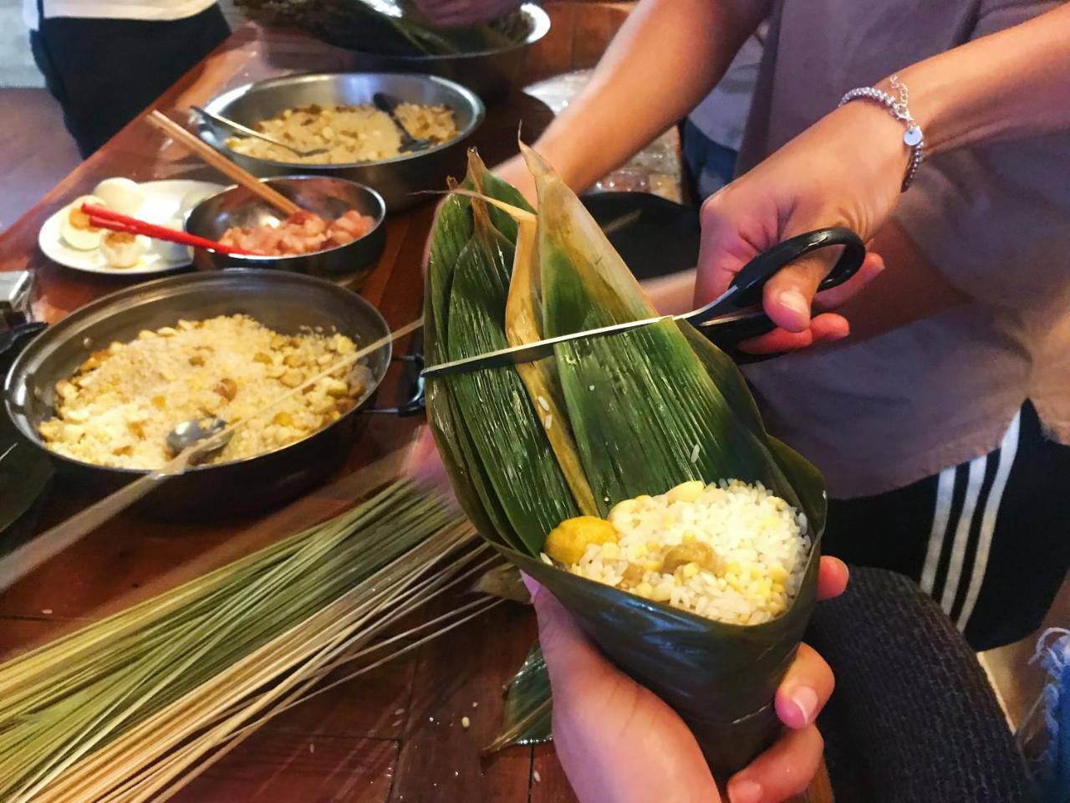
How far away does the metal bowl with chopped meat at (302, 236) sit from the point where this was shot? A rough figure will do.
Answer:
The camera is 88 cm from the metal bowl with chopped meat at (302, 236).
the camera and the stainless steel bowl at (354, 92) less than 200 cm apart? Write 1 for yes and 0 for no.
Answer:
1
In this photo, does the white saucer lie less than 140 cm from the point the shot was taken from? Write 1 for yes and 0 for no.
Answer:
1
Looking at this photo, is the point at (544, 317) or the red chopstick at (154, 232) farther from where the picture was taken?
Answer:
Looks like the red chopstick at (154, 232).
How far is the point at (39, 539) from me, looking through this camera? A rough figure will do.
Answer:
I'd estimate 67 cm.
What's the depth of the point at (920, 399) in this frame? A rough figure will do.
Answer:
80 cm, roughly.
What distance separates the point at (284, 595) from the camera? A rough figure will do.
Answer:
The point at (284, 595) sits about 63 cm away.
